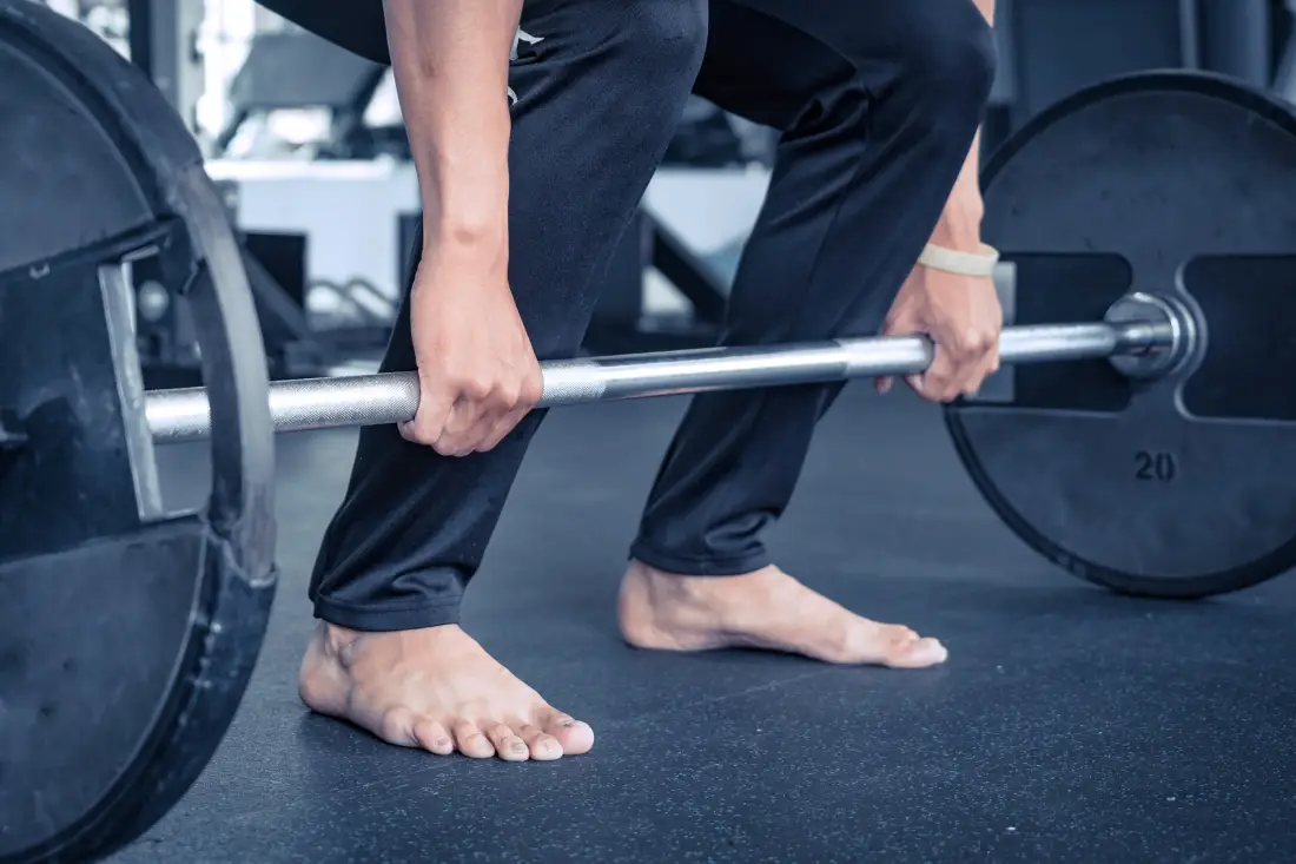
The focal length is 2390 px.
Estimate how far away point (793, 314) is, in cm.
188.7
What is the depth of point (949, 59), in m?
1.82
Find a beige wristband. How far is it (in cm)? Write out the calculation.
Location: (960, 259)
Endpoints: (918, 257), (998, 262)
Apparent size = sqrt((998 - 918)^2 + (262 - 257)^2) = 80 px
Real size ≈ 6.5 cm
Distance = focal length * real size / apparent size = 2390 * 6.5 / 80 = 194.2 cm
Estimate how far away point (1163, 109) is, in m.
2.12
